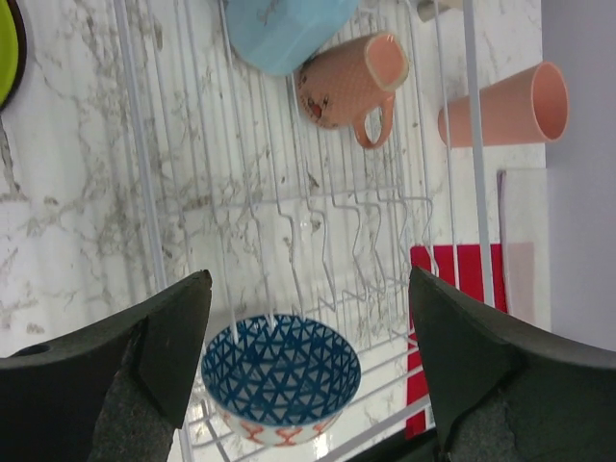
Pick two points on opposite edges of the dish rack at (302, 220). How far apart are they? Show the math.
True size ≈ 30.8 cm
Opposite edges: (149, 240), (485, 194)
Size in the image = √((485 − 149)² + (240 − 194)²) = 339 px
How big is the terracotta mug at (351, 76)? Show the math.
True size ≈ 8.1 cm
Opposite edges: (336, 127), (363, 36)
Size in the image = √((363 − 336)² + (127 − 36)²) = 95 px
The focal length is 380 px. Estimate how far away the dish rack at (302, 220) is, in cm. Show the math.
Depth = focal length × true size ÷ size in the image = 380 × 30.8 ÷ 339 = 34.5 cm
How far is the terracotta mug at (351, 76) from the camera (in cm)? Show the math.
Depth = focal length × true size ÷ size in the image = 380 × 8.1 ÷ 95 = 32.4 cm
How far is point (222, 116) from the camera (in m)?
0.333
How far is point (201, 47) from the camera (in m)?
0.321
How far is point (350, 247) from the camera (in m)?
0.419
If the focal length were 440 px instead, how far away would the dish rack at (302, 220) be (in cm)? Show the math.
Depth = focal length × true size ÷ size in the image = 440 × 30.8 ÷ 339 = 40.0 cm
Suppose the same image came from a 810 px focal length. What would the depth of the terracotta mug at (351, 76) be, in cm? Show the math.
Depth = focal length × true size ÷ size in the image = 810 × 8.1 ÷ 95 = 69.1 cm
